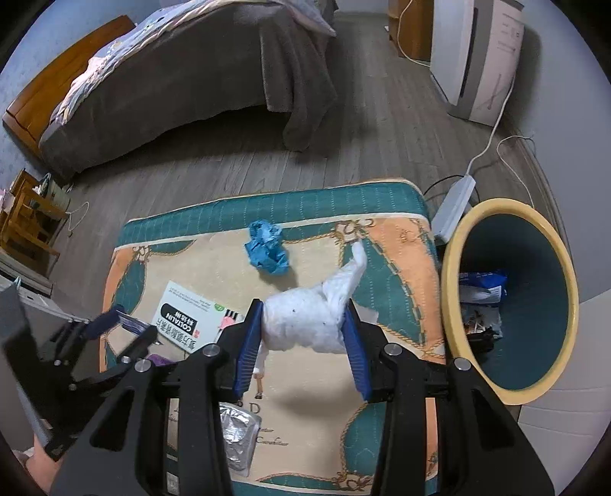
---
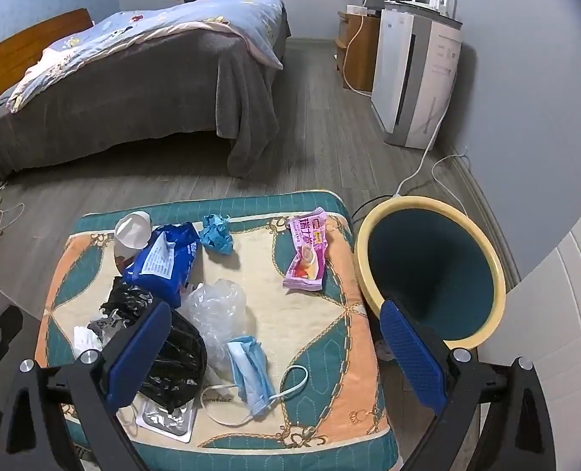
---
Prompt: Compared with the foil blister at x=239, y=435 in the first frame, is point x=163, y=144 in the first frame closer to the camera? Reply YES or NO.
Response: NO

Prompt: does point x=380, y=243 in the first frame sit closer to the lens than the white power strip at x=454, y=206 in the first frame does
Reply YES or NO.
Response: YES

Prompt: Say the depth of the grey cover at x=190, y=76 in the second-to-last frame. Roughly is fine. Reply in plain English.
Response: From the lens, the grey cover at x=190, y=76 in the second-to-last frame is about 503 mm away.

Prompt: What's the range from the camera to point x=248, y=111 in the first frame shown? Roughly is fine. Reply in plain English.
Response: The camera depth at point x=248, y=111 in the first frame shown is 837 mm.

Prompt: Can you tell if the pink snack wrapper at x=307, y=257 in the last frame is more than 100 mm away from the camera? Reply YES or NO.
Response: YES

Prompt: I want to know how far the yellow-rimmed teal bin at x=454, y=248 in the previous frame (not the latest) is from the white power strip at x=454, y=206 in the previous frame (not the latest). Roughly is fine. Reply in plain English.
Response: The white power strip at x=454, y=206 in the previous frame (not the latest) lies at a distance from the yellow-rimmed teal bin at x=454, y=248 in the previous frame (not the latest) of about 318 mm.

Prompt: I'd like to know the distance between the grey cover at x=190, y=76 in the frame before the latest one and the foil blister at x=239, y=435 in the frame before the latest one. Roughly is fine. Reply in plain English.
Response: The Euclidean distance from the grey cover at x=190, y=76 in the frame before the latest one to the foil blister at x=239, y=435 in the frame before the latest one measures 836 mm.

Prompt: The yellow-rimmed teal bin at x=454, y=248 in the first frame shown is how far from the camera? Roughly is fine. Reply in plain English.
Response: Along the camera's viewing axis, the yellow-rimmed teal bin at x=454, y=248 in the first frame shown is 211 mm out.

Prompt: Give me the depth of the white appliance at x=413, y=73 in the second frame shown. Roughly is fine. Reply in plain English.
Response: The camera depth at the white appliance at x=413, y=73 in the second frame shown is 740 mm.

